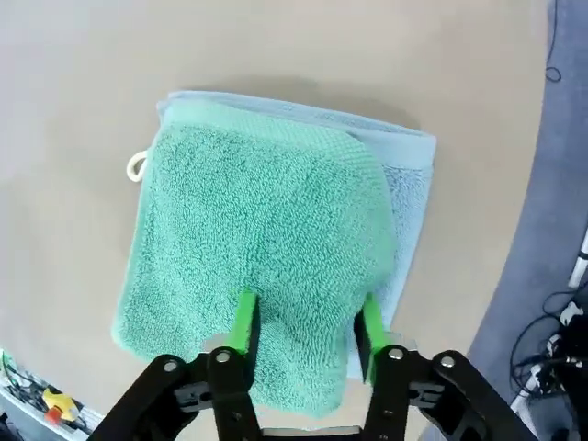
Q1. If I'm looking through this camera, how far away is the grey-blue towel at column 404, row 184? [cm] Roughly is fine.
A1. 18cm from the camera.

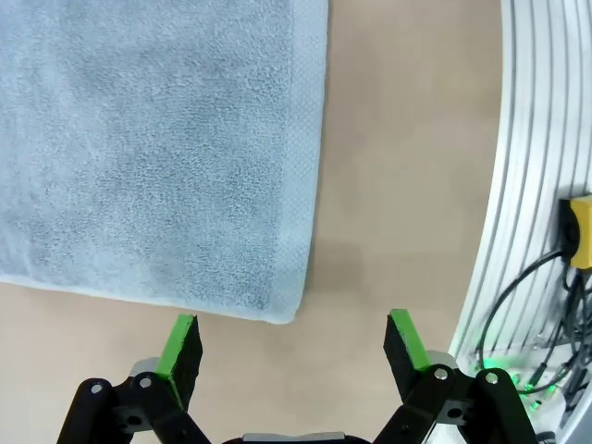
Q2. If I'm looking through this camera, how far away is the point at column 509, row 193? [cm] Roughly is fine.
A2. 31cm from the camera.

